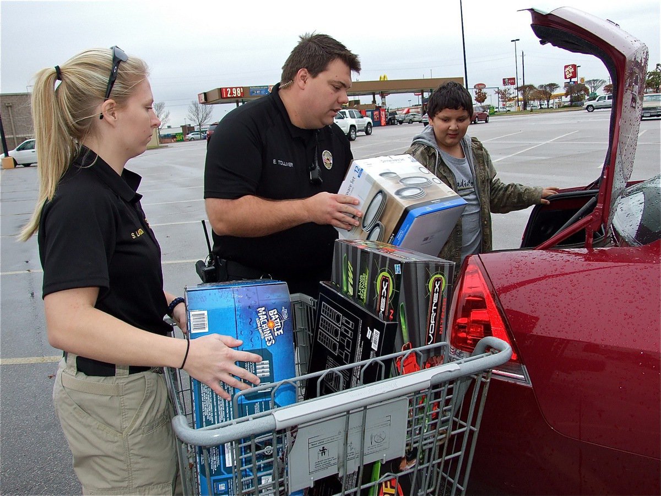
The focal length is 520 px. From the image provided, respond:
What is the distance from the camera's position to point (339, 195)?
6.52ft

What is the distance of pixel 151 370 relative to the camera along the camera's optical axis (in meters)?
1.58

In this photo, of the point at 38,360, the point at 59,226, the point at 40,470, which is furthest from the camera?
the point at 38,360

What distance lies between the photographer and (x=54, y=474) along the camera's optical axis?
2.72m

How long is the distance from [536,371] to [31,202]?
51.0ft

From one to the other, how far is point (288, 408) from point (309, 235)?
4.20ft

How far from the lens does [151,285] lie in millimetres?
1594

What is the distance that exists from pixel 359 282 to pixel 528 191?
68.9 inches

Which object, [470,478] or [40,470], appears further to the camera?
[40,470]

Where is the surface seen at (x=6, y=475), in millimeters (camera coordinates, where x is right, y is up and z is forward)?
(-1690, -1190, 2711)

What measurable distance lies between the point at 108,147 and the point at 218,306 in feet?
1.89

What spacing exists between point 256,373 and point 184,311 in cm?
41

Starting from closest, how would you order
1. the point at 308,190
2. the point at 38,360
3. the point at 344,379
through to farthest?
the point at 344,379
the point at 308,190
the point at 38,360

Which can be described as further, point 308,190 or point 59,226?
point 308,190

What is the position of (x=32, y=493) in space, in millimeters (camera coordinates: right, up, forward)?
(-1487, -1224, 2588)

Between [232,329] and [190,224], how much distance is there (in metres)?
7.80

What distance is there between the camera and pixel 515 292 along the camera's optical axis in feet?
4.89

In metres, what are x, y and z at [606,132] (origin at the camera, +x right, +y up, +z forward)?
(10.97, 4.59, 20.66)

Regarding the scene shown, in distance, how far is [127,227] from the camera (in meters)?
1.51

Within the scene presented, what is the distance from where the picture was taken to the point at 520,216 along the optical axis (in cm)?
755

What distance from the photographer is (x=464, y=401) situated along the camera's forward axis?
1608 millimetres

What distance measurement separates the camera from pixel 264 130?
7.31 ft

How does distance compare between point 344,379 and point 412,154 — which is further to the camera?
point 412,154
